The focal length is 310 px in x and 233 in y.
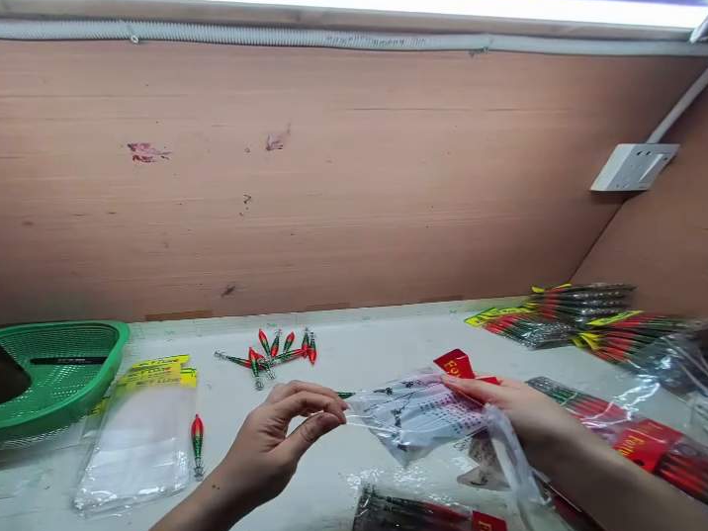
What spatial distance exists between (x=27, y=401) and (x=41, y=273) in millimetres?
274

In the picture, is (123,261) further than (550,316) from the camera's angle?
No

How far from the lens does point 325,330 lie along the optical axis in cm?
62.4

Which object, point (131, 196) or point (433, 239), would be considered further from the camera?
point (433, 239)

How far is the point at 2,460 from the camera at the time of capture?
27.5 cm

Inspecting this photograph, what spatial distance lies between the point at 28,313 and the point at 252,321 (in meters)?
0.415

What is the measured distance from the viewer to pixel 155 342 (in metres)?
0.526

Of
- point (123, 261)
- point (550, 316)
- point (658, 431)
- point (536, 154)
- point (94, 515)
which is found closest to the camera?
point (94, 515)

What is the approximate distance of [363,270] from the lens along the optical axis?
1.993 feet

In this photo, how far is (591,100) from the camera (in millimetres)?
556

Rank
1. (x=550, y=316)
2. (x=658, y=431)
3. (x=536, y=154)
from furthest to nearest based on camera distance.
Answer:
(x=550, y=316)
(x=536, y=154)
(x=658, y=431)

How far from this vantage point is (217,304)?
0.545m

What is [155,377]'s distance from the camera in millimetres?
421

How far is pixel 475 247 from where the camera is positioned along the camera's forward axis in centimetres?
65.3

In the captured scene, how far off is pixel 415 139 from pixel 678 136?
1.353 feet

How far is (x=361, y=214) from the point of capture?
1.768 feet

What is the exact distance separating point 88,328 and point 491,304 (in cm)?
84.7

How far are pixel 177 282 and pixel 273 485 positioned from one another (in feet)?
1.441

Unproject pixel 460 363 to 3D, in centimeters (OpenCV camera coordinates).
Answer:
(10.4, 13.1, 31.6)

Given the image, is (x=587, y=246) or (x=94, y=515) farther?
(x=587, y=246)

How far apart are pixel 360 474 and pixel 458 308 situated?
0.524 m

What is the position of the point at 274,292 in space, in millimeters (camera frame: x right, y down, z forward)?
(-151, 68, 572)

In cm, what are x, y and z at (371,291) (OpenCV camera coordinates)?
(3.1, 7.4, 64.4)
